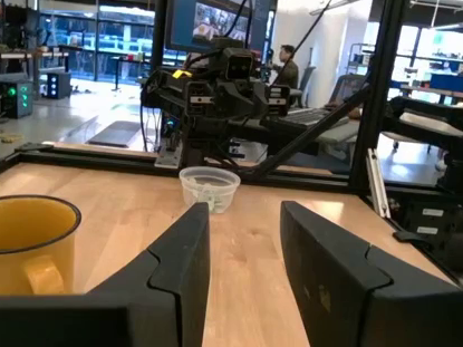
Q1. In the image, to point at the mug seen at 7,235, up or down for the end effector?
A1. Down

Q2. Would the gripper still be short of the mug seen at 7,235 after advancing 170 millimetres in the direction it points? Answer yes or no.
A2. Yes

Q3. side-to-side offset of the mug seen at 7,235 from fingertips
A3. 217 millimetres left

